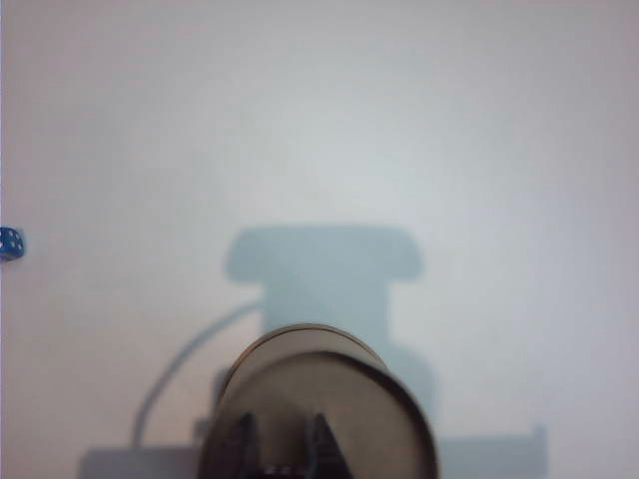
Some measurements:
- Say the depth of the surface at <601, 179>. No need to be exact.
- 23 centimeters
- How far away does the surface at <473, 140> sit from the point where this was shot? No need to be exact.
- 23 centimeters
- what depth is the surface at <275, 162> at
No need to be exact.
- 21 centimeters
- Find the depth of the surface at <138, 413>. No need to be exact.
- 19 centimeters
